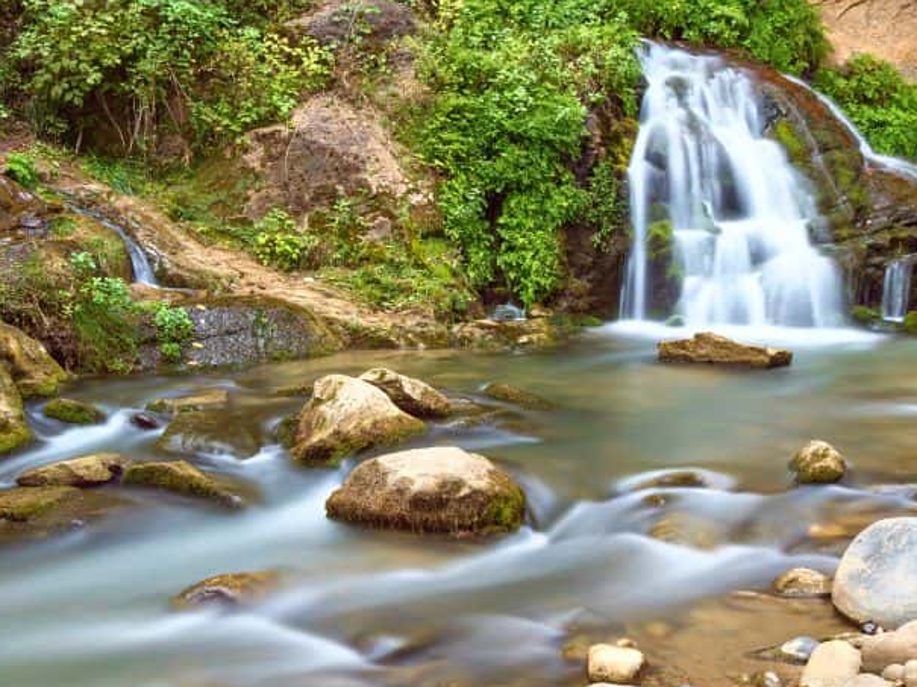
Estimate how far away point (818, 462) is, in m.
5.135
